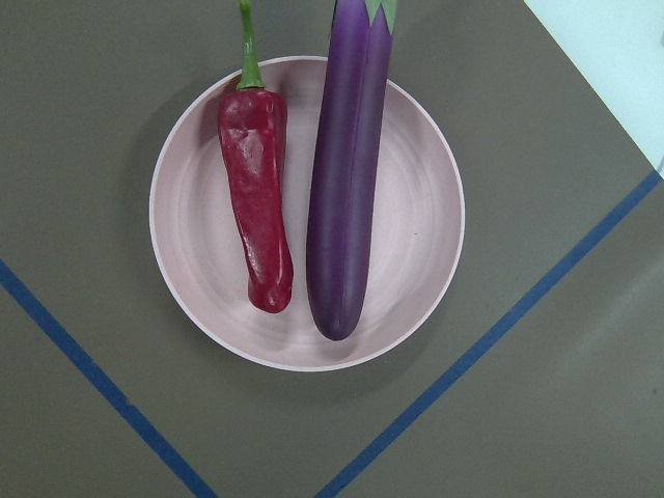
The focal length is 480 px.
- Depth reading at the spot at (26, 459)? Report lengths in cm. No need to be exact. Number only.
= 30
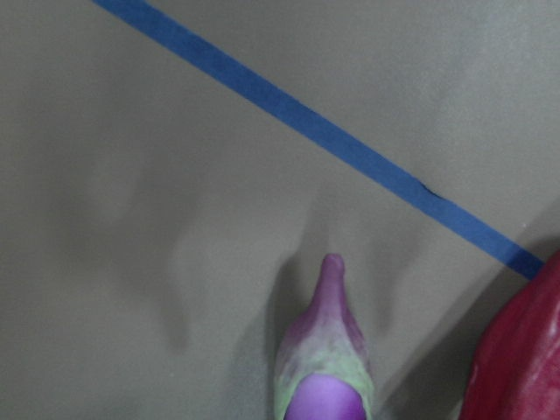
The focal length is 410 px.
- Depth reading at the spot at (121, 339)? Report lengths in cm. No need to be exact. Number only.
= 16
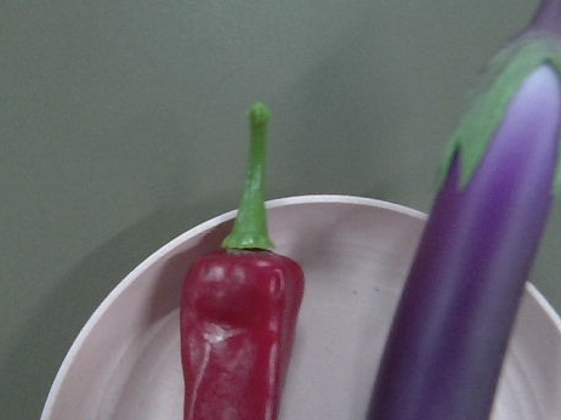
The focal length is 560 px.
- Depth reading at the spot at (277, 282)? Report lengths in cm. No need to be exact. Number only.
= 20
